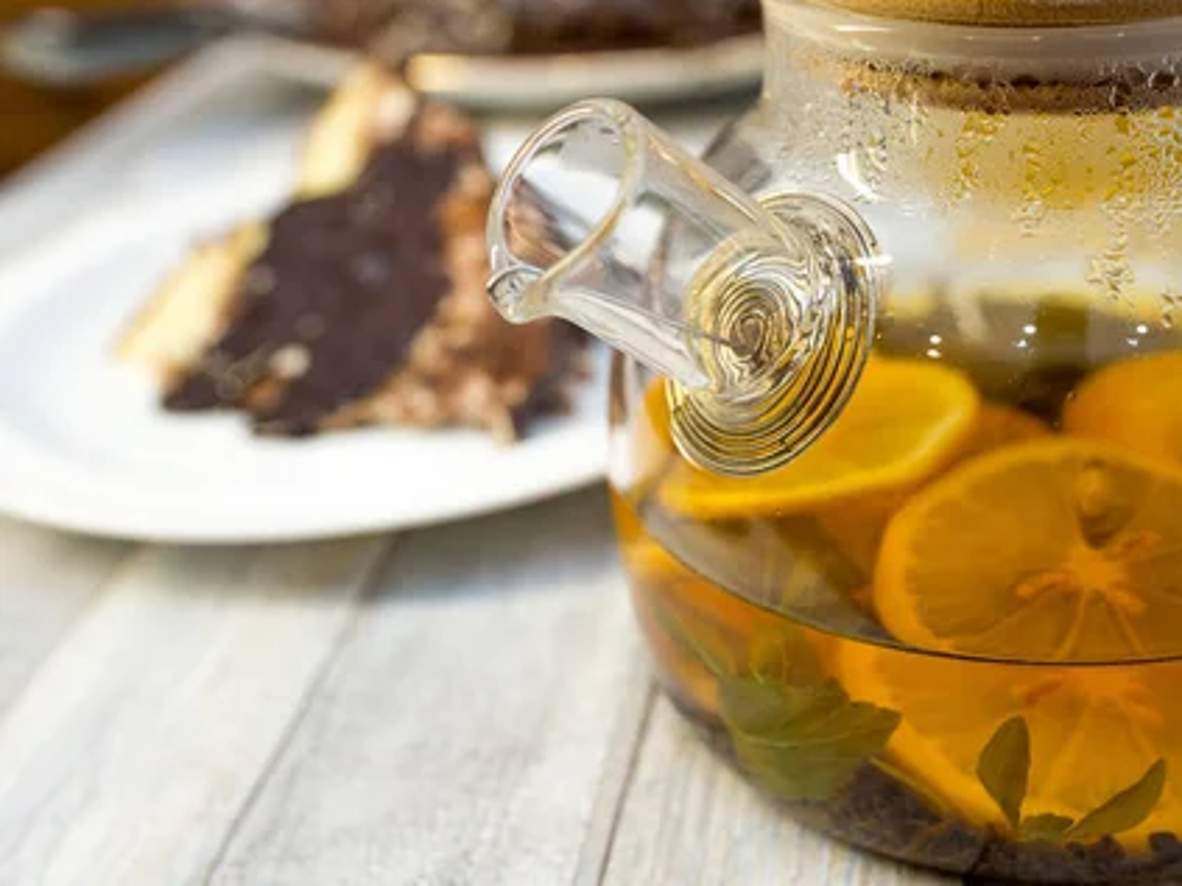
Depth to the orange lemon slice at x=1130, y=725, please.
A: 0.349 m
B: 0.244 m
A
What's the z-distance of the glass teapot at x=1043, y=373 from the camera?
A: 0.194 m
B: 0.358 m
B
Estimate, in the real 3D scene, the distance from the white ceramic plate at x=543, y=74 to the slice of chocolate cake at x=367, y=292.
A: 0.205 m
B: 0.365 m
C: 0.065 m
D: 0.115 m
A
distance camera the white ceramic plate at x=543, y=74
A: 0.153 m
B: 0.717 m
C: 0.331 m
B
